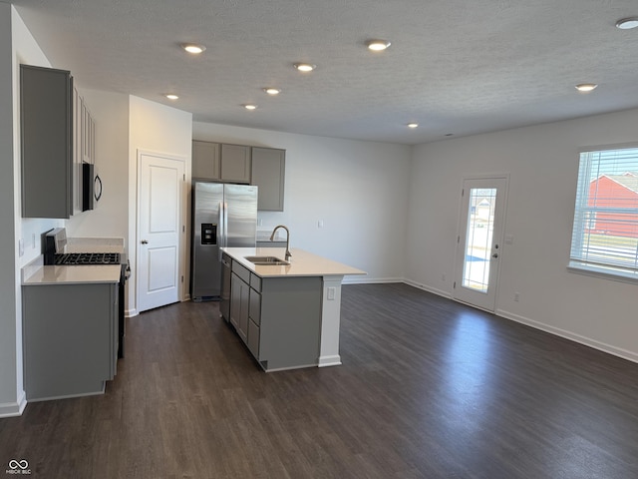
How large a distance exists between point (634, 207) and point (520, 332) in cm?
187

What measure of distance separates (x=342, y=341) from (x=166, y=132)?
344 cm

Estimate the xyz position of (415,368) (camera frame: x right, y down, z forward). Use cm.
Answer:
(89, 120, 386)

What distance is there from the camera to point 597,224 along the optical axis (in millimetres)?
4770

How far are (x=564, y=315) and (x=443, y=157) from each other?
3.27 m

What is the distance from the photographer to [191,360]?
3.79 m

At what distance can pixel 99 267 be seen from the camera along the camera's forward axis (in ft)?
11.3

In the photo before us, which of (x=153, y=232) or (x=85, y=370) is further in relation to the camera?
(x=153, y=232)

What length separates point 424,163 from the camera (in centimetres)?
768

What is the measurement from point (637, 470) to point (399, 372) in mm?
1744

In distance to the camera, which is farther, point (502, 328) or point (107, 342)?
point (502, 328)

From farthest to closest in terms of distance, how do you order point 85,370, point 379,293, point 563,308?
point 379,293 → point 563,308 → point 85,370

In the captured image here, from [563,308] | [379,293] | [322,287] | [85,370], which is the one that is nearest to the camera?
[85,370]

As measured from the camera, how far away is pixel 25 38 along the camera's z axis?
9.43 ft

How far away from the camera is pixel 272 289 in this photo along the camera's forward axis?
358 centimetres

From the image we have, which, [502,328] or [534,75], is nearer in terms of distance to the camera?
[534,75]

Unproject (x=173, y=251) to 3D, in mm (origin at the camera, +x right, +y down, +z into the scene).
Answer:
(-1962, 169, 5617)

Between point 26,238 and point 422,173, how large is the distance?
6.35 m

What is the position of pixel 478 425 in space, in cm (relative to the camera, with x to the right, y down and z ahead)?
(111, 130, 289)

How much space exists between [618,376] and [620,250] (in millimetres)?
1403

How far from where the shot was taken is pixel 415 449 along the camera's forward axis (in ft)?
8.43

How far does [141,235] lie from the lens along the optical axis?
5.07 meters

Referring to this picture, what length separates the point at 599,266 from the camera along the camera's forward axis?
4.72 m
